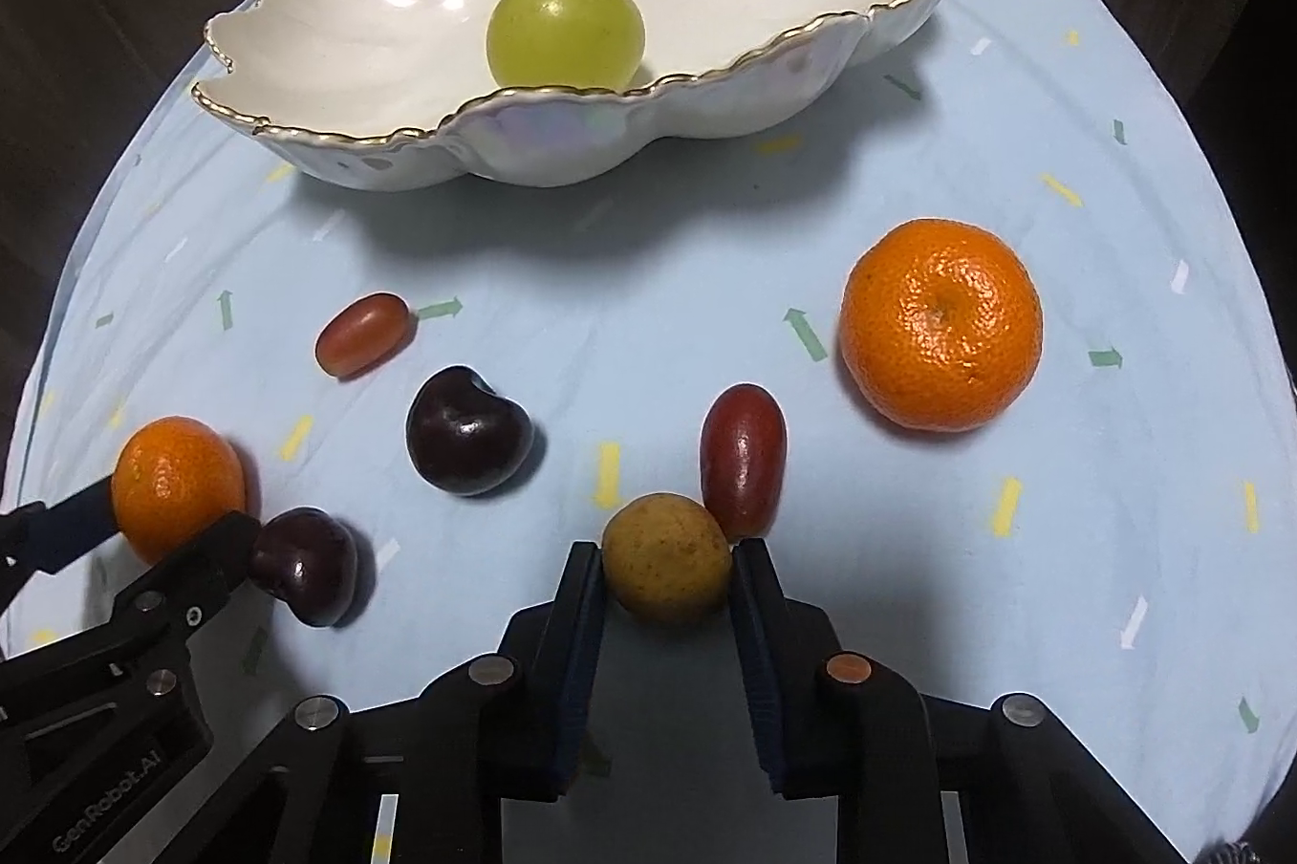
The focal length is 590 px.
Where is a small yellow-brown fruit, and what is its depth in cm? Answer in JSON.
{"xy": [667, 559], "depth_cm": 10.9}
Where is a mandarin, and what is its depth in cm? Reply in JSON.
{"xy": [176, 486], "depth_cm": 11.6}
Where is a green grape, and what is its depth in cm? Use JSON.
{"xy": [564, 29], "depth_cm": 14.2}
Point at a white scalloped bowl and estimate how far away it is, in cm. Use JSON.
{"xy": [561, 148], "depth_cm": 11.8}
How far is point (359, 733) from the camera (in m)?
0.067
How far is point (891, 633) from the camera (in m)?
0.118
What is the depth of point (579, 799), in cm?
11.0
